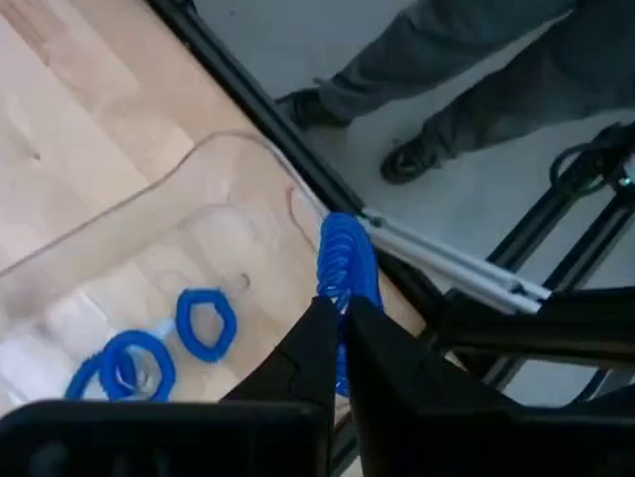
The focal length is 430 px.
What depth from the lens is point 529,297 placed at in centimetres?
27.5

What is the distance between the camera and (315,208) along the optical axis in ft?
1.180

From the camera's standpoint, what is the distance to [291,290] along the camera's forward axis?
13.37 inches

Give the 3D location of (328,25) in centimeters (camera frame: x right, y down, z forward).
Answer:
(3.4, -70.5, 143.1)

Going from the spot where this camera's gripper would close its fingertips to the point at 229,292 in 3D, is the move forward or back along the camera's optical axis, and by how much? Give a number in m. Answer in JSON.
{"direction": "forward", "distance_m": 0.214}

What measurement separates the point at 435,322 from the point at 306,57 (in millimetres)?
1211

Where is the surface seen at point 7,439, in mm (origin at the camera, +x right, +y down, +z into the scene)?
(-25, 16, 33)

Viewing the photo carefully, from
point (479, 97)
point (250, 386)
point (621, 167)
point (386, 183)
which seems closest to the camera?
point (250, 386)

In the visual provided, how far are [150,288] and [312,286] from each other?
125 millimetres

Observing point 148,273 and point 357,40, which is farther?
point 357,40

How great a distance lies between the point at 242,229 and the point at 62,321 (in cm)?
14.4

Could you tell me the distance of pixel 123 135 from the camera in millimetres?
323

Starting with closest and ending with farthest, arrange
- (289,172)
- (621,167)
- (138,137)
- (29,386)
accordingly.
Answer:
(29,386), (138,137), (289,172), (621,167)

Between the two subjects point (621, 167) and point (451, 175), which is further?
point (451, 175)

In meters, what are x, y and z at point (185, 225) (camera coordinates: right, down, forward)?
(-0.102, -0.010, 0.324)

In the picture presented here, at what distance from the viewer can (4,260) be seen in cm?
28.0

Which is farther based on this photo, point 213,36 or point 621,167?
point 621,167

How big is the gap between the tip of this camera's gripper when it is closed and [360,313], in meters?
0.020

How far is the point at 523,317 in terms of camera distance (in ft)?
0.912

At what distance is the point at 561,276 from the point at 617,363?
171 millimetres

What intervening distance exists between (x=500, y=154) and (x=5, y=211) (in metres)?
1.445

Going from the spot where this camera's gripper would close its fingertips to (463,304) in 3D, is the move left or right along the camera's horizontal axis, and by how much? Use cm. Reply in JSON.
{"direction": "right", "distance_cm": 11.1}

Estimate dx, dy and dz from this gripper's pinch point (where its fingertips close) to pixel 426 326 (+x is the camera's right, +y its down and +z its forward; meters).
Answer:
(0.089, 0.054, 0.259)

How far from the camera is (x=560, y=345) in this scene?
25.1 cm

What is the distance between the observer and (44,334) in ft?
0.916

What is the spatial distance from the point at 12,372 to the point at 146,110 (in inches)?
8.38

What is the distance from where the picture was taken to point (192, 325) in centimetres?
30.8
